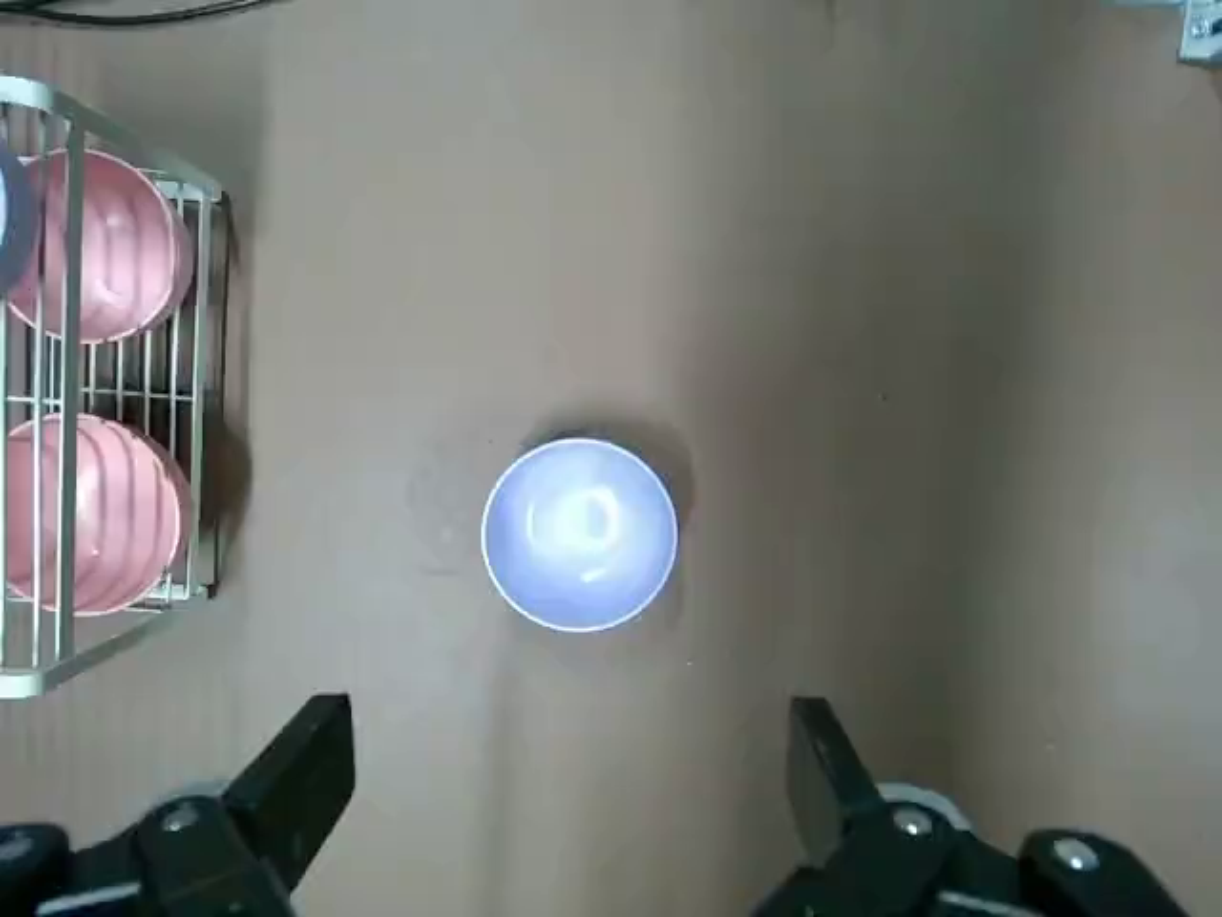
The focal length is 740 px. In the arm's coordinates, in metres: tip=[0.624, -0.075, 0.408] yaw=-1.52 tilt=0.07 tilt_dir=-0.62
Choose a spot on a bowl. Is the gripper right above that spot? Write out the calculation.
Bowl: at (579, 535)
Spot straight below the gripper: (588, 498)
Error right in the picture ~ -0.007 m
Error up in the picture ~ -0.029 m
Picture right, in the arm's axes = (cos(yaw), sin(yaw)) = (cos(-1.52), sin(-1.52)) = (0.051, -0.999)
Picture up, in the arm's axes = (-sin(yaw), cos(yaw)) = (0.999, 0.051)
Move = error right * picture right + error up * picture up = -0.007 * (0.051, -0.999) + (-0.029) * (0.999, 0.051) = (-0.029, 0.006) m
Goal = tip + move = (0.624, -0.075) + (-0.029, 0.006) = (0.595, -0.069) m
Distance to move = sqrt((-0.029)**2 + 0.006**2) = 0.030 m
Lined up (within 0.02 m)? 0.030 >= 0.02, so no
